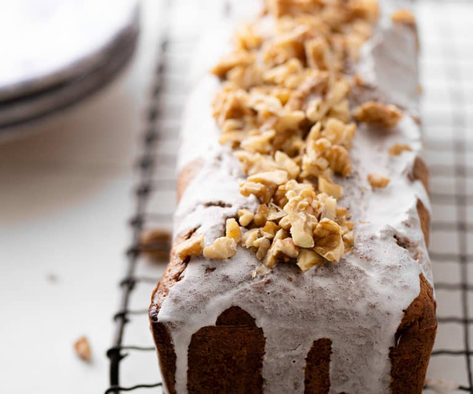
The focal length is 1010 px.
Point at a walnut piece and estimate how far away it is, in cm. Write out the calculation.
Position in the image: (378, 113)
Opposite edges: (353, 111), (403, 116)
Size in the image = sqrt((403 - 353)^2 + (116 - 111)^2) = 50 px
Real size ≈ 2.3 cm
Distance = focal length * real size / size in the image = 1010 * 2.3 / 50 = 46.5 cm
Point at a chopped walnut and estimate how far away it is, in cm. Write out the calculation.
Position in the image: (300, 221)
Opposite edges: (295, 195), (305, 247)
Size in the image = sqrt((305 - 295)^2 + (247 - 195)^2) = 53 px
Real size ≈ 2.0 cm
Distance = focal length * real size / size in the image = 1010 * 2.0 / 53 = 38.1 cm
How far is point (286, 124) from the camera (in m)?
0.440
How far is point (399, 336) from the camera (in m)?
0.381
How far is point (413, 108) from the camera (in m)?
0.487
